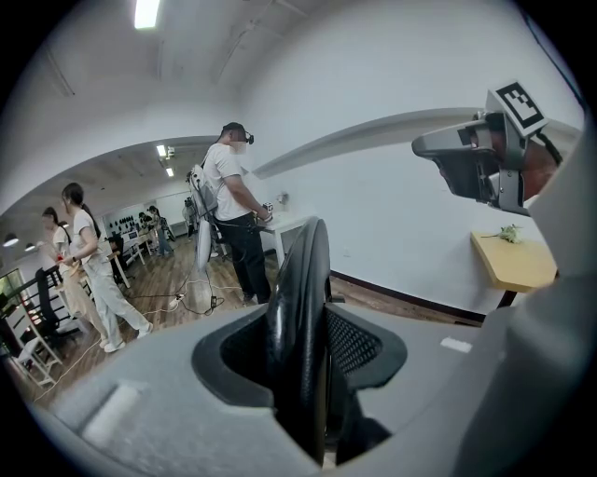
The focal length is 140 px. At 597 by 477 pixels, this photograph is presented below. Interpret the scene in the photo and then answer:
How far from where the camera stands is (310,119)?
1100mm

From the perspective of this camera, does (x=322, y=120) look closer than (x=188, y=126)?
Yes

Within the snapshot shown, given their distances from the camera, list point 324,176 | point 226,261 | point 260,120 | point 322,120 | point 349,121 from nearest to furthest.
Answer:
point 349,121, point 322,120, point 324,176, point 260,120, point 226,261

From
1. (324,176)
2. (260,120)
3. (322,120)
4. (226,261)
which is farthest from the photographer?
(226,261)

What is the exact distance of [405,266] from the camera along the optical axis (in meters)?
1.028

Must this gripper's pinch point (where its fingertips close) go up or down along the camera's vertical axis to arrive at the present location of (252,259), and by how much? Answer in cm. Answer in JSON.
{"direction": "down", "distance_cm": 14.1}

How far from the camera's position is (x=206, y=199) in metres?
0.942

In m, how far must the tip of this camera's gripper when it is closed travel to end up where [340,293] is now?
1.438

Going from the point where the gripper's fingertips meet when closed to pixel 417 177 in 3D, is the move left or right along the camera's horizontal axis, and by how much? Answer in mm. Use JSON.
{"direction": "right", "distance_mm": 848}

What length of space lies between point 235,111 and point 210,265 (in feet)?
9.236

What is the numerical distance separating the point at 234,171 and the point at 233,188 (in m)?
0.122

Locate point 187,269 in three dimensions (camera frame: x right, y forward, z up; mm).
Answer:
(-2151, 2318, -651)

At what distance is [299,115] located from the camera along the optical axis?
115.1 centimetres

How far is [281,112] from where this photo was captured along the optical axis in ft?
4.260

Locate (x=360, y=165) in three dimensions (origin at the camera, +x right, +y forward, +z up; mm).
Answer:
(537, 1073, 613)

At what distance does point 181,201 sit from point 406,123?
19.081 feet

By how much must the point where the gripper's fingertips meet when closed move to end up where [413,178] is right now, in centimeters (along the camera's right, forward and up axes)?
(83.0, 69.7, 47.6)

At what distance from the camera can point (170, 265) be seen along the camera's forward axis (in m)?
2.542

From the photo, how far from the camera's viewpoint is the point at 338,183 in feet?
4.220

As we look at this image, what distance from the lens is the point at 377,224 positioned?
1127 millimetres

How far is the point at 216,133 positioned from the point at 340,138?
1878 millimetres

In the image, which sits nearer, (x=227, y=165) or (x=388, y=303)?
(x=227, y=165)

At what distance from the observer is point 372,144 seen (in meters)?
0.939

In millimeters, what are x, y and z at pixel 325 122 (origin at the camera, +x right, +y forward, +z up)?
(236, 1012, 991)

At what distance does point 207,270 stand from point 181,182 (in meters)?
3.760

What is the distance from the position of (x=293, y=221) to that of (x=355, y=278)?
91.9 cm
